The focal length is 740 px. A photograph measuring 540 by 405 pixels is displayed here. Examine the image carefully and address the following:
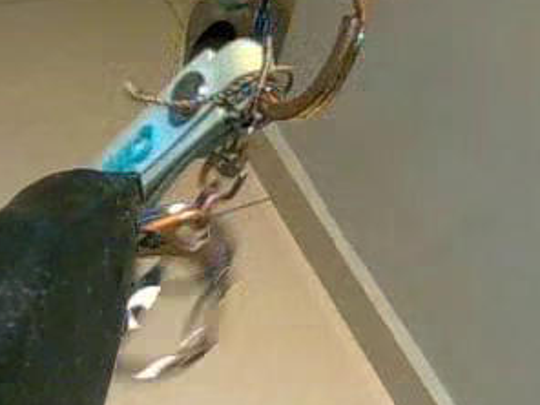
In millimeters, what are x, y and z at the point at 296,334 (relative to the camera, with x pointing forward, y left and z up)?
(1007, -37, -174)

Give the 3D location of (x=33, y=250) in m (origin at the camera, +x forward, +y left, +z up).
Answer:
(0.074, 0.023, -0.004)

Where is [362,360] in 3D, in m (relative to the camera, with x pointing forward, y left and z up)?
(1.001, -0.124, -0.208)

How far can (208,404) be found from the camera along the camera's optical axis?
3.113ft

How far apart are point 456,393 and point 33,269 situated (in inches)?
35.23

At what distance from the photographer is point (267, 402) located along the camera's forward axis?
3.143 ft

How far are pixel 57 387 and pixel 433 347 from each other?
34.87 inches

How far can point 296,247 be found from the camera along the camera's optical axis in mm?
1077

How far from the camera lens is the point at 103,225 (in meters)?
0.084

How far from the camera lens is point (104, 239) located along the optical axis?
0.276 feet

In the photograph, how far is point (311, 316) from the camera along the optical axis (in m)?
1.023

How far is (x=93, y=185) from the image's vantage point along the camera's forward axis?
9.0 centimetres

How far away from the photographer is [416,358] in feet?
3.066

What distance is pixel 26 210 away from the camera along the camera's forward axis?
0.272 feet
